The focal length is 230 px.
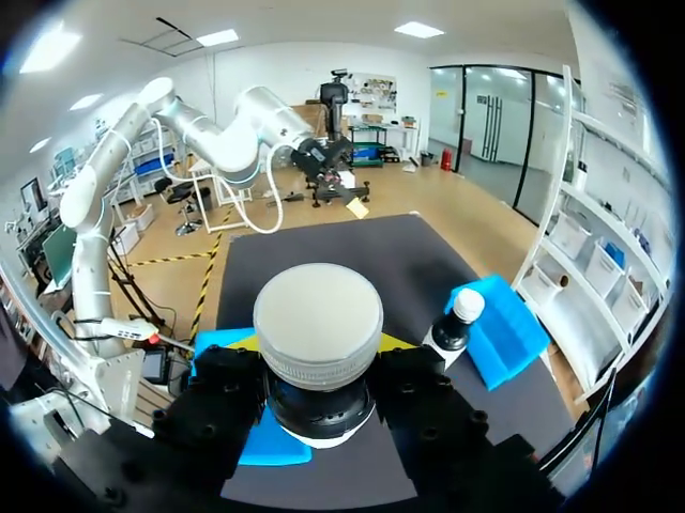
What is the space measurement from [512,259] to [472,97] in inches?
126.43

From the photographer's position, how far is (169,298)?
1432 millimetres

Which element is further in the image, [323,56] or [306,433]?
[323,56]

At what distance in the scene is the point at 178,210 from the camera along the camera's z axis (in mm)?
2703

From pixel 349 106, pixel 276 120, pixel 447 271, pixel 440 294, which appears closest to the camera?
pixel 276 120

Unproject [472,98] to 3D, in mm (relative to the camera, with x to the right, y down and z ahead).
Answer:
(2641, -2804, 2848)

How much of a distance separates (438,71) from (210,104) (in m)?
4.71

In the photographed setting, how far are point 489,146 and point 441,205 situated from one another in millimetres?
1824

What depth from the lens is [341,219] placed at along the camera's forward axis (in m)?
2.39

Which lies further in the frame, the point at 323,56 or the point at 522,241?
the point at 323,56

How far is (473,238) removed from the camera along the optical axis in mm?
2054

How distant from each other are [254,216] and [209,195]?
73.4 centimetres

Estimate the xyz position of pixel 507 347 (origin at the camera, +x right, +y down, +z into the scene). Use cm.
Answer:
(39.2, 21.6, 34.7)

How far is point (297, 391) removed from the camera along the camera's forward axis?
75 millimetres

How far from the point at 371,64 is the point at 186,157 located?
13.067 ft

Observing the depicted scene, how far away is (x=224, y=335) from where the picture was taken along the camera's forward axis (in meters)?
0.34

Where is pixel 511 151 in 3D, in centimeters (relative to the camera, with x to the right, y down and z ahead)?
(288.8, -157.9, 247.4)

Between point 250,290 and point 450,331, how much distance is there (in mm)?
442

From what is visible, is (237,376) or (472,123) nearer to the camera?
(237,376)

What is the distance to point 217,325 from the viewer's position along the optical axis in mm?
435

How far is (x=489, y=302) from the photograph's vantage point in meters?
0.46

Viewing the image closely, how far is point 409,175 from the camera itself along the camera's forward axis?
3552 mm

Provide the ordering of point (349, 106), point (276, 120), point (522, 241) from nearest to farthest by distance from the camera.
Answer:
point (276, 120), point (522, 241), point (349, 106)
